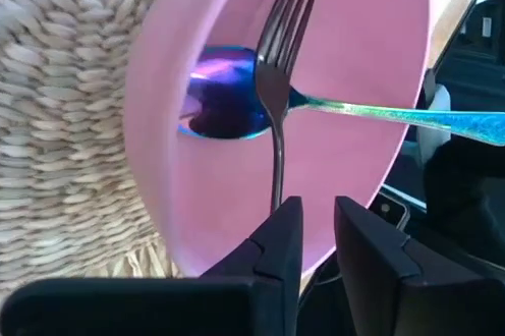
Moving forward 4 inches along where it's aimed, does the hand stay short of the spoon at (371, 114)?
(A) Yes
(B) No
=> B
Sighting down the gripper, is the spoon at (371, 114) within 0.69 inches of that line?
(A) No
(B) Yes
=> A
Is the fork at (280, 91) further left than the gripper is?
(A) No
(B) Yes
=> B
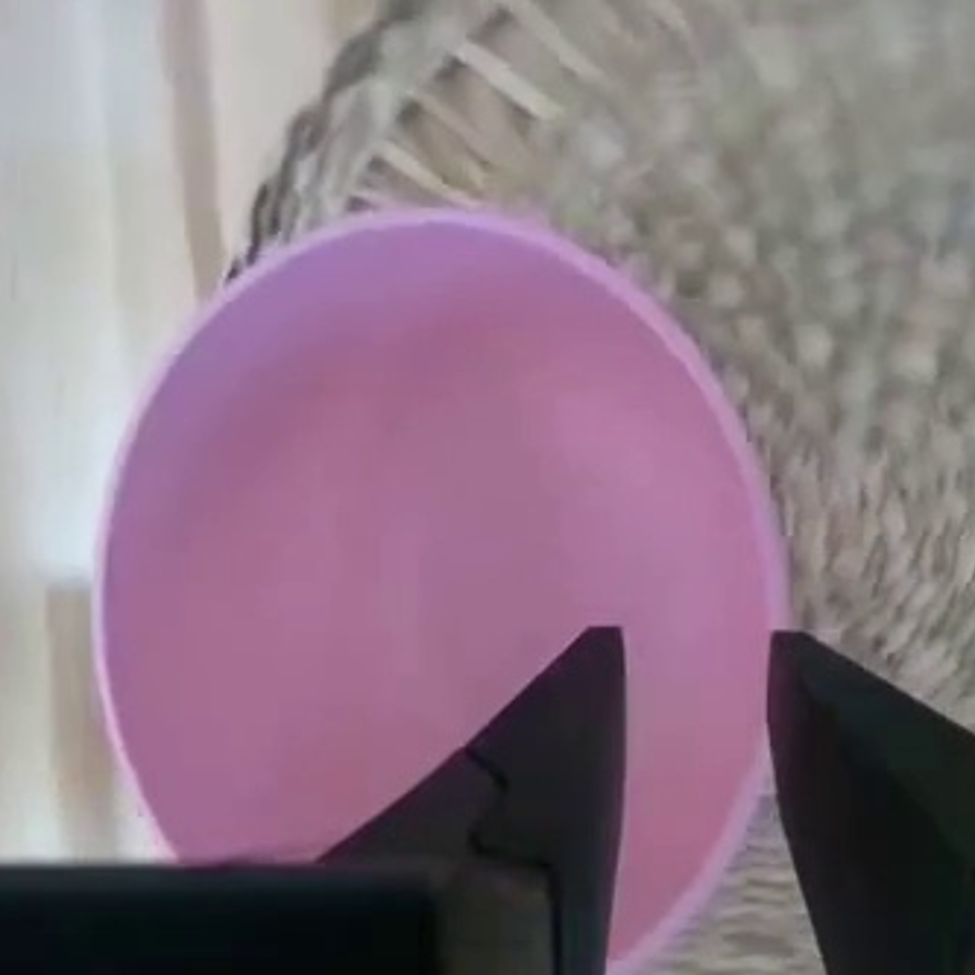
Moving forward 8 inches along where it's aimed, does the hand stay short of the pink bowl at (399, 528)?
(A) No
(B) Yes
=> A
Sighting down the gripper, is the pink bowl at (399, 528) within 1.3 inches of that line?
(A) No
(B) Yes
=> A
